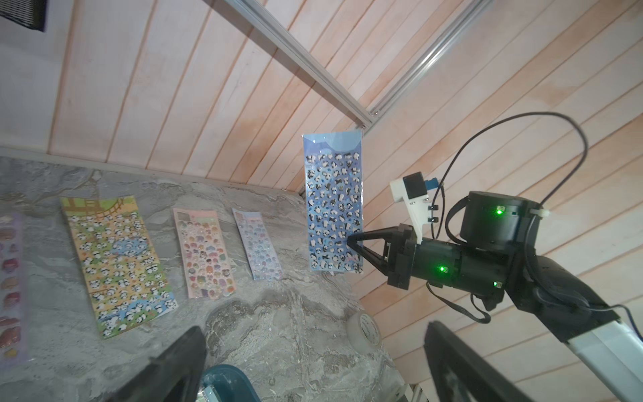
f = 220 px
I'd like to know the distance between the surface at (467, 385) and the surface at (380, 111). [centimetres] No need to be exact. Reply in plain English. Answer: The distance from the surface at (467, 385) to the surface at (380, 111) is 79 cm.
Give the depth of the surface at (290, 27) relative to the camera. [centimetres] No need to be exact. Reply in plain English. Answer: The camera sees the surface at (290, 27) at a depth of 45 cm.
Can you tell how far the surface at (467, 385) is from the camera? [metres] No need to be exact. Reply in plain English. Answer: The estimated depth of the surface at (467, 385) from the camera is 0.07 m.
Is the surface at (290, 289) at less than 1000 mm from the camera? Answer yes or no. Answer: Yes.
